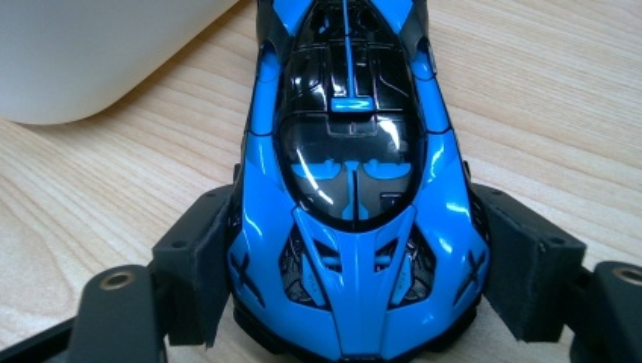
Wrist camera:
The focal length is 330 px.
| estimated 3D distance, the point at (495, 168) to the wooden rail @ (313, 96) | not found |
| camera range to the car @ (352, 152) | 0.08 metres |
